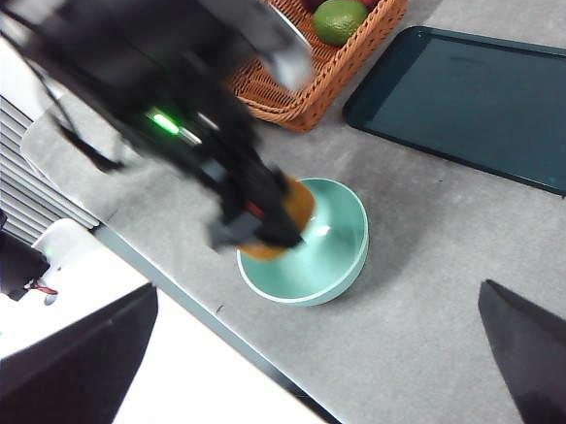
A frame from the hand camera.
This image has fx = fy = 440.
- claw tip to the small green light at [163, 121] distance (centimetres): 15.7
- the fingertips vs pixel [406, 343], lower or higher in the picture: higher
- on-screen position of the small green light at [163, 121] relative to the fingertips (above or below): above
